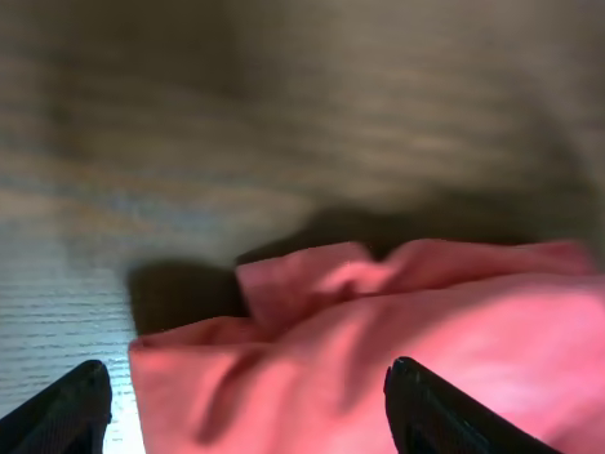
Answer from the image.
1. Along the line the hand is pointing, how far ahead of the fingertips does the wrinkled cloth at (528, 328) lie in mm? Answer in JSON.
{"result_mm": 67}
2. Lateral shift needed to align the end effector with the wrinkled cloth in mm? Answer in JSON. Positive means right.
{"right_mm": 116}
